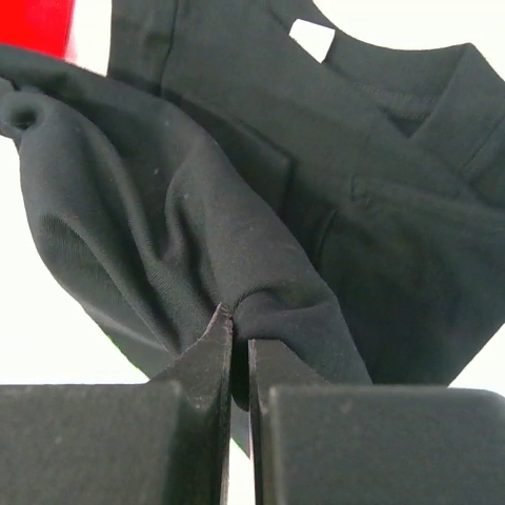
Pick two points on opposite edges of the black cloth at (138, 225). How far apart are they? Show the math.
Physical span ~ 9.8 cm
Edge pixels: (64, 287), (224, 155)
Span in pixels = sqrt((224 - 64)**2 + (287 - 155)**2) = 207 px
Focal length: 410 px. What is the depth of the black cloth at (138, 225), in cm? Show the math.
Distance from the camera = focal length * physical span / span in pixels = 410 * 9.8 / 207 = 19.4 cm
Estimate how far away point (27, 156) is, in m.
0.197
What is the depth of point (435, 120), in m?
0.176
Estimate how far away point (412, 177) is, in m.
0.183
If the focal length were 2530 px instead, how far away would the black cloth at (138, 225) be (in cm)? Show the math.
Distance from the camera = focal length * physical span / span in pixels = 2530 * 9.8 / 207 = 119.8 cm
